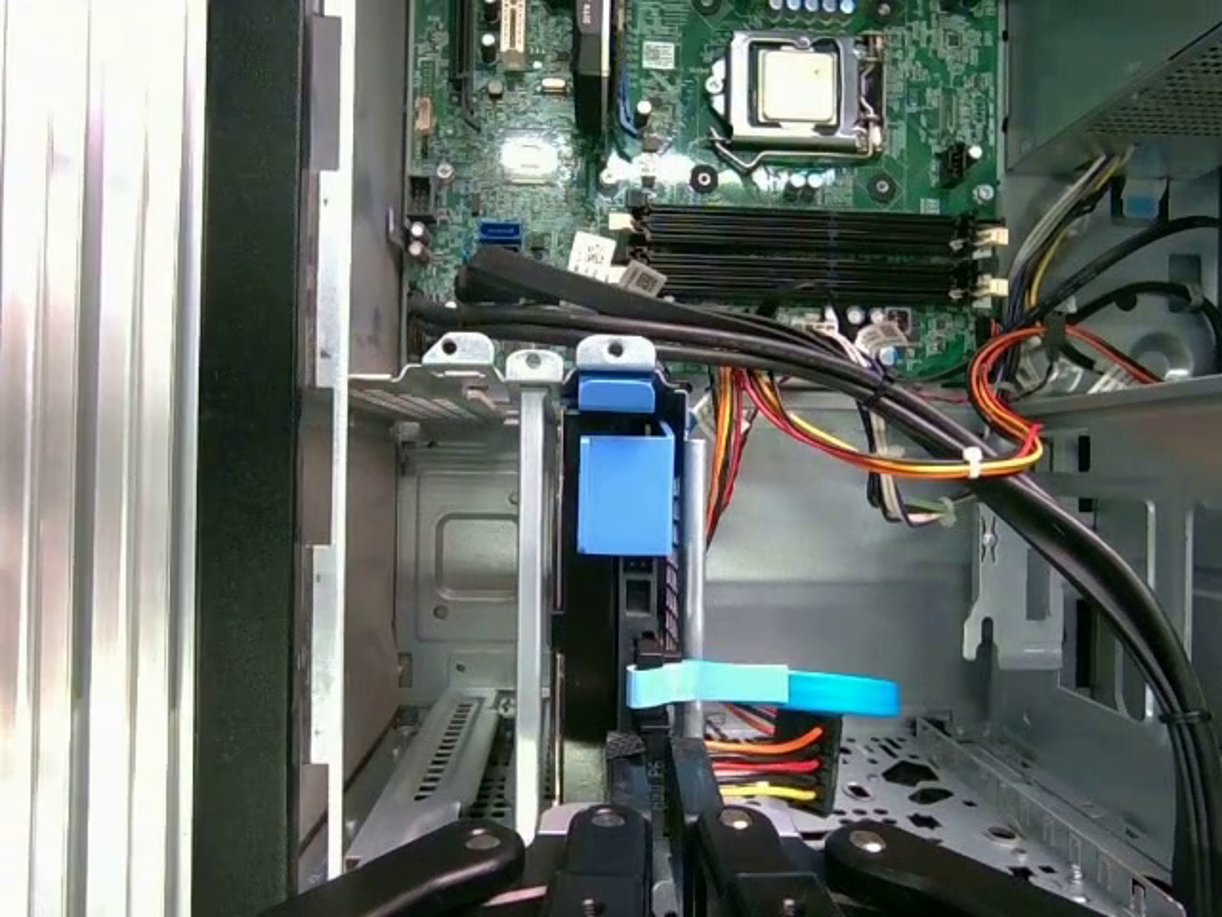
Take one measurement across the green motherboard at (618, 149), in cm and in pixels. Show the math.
True span ≈ 24.7 cm
Opposite edges: (409, 149), (995, 149)
Span in the image = 995 - 409 = 586 px
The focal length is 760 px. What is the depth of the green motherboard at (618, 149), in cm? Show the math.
Distance = focal length × true span / span in the image = 760 × 24.7 / 586 = 32.0 cm
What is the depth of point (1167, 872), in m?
0.21
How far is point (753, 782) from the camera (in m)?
0.17
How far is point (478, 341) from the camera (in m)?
0.16
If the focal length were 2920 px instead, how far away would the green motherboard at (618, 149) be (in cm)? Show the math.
Distance = focal length × true span / span in the image = 2920 × 24.7 / 586 = 123.1 cm
